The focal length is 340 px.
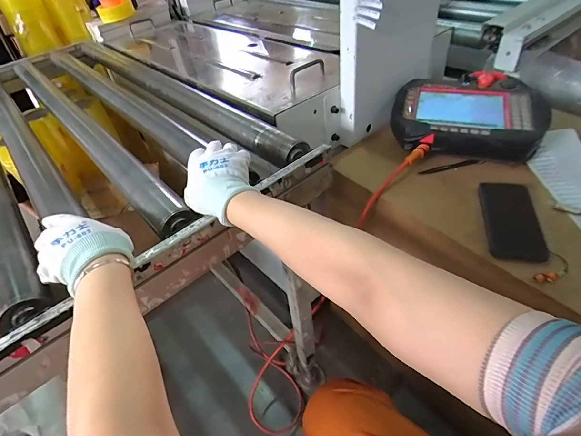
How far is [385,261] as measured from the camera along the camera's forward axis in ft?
0.968

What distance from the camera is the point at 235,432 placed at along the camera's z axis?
900 millimetres

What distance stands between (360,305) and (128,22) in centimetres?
135.3

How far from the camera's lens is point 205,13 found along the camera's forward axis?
1374mm

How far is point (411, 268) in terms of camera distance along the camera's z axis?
284 mm

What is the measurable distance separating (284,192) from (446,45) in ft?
2.645

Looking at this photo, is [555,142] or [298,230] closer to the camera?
[298,230]

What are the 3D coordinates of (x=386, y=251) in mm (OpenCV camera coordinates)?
(86, 30, 306)

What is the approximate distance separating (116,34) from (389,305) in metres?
1.380

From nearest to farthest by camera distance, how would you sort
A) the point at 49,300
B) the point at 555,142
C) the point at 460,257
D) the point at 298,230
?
the point at 298,230
the point at 49,300
the point at 460,257
the point at 555,142

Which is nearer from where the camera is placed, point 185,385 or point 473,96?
point 473,96

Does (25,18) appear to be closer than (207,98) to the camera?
No

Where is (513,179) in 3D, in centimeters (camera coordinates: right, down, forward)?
(41.9, -7.2, 64.1)

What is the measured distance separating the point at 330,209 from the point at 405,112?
26.1 cm

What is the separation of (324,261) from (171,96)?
631 millimetres

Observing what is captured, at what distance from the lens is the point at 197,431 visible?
35.11 inches

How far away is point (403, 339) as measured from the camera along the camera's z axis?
271 millimetres

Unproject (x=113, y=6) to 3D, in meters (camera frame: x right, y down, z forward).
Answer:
(-0.617, -0.739, 1.191)

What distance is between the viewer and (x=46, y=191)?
54.2 cm

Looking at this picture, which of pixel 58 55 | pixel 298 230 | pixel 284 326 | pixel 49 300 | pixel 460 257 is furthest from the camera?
pixel 58 55

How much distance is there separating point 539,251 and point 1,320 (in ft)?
2.296

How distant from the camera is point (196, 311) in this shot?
1177mm

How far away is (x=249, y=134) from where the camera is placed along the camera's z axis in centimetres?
60.3
